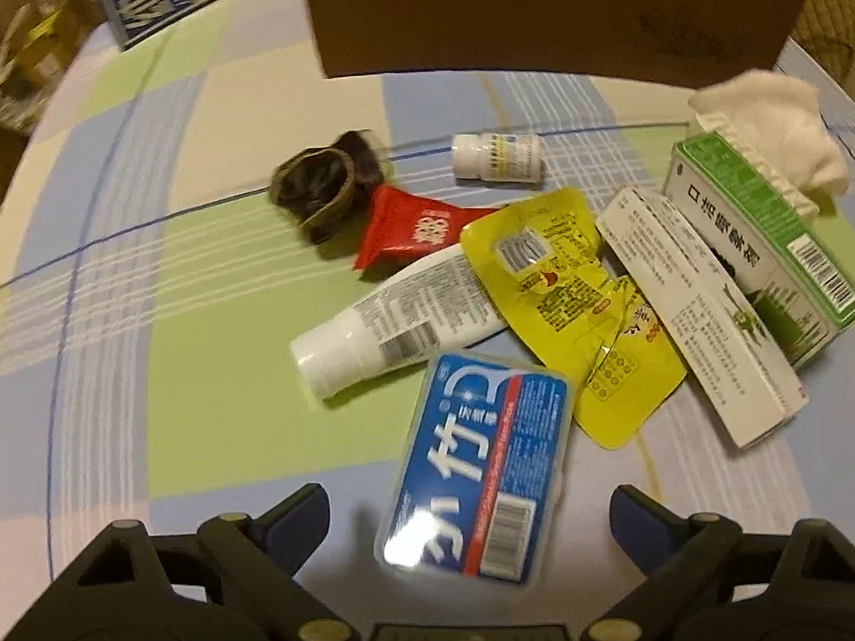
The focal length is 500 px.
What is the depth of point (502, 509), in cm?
15.5
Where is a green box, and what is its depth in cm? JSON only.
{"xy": [769, 241], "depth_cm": 18.0}
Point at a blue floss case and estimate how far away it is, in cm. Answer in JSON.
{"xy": [483, 468], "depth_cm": 16.0}
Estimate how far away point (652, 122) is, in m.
0.291
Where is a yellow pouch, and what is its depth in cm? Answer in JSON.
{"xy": [569, 295], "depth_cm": 20.5}
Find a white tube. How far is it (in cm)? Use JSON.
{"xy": [397, 328], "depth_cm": 19.9}
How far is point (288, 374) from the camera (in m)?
0.216
